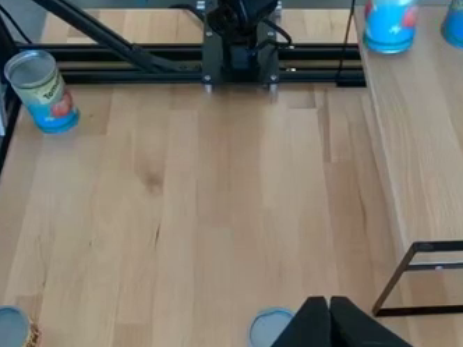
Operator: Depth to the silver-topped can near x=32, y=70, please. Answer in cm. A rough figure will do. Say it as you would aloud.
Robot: Sixty-two centimetres.
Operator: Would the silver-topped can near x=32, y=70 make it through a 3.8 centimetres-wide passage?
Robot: No.
